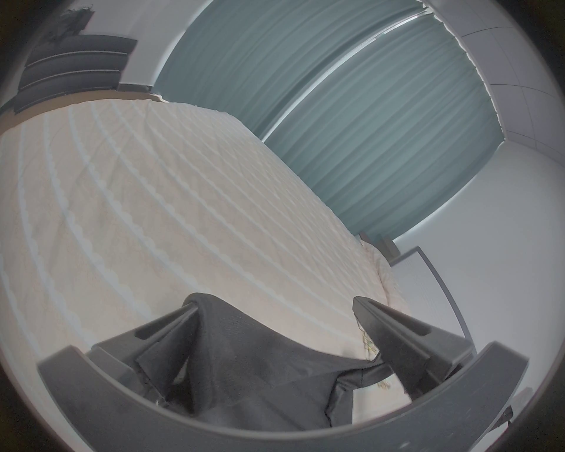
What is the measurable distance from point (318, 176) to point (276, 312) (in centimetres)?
133.4

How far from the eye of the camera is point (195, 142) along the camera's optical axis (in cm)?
42.6

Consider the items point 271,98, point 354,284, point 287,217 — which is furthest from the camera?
point 271,98

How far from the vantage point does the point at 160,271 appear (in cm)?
18.1

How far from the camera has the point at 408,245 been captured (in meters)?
1.351

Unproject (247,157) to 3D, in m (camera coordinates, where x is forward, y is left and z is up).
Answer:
(0.649, 0.156, 0.311)

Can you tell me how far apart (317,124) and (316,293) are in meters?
1.312

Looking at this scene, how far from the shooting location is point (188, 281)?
0.671 ft

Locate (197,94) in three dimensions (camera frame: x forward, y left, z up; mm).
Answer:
(1112, 849, 1325)

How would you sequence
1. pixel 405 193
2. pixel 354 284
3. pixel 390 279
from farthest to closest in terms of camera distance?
pixel 405 193 > pixel 390 279 > pixel 354 284

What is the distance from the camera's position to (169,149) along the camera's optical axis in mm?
323

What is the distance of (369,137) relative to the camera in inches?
43.89

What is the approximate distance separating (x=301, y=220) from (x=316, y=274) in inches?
9.64

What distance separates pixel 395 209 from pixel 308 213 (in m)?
1.285

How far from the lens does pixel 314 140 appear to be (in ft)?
4.025

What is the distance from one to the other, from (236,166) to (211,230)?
0.326 meters

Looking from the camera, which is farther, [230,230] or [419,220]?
[419,220]

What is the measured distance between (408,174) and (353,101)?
33.97 inches

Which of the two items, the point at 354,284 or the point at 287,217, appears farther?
the point at 354,284

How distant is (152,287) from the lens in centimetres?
16.0

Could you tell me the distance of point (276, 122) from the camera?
1.183 m

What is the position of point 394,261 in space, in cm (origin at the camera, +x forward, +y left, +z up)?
(134.7, -118.0, -37.0)

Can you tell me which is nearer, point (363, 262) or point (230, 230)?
point (230, 230)
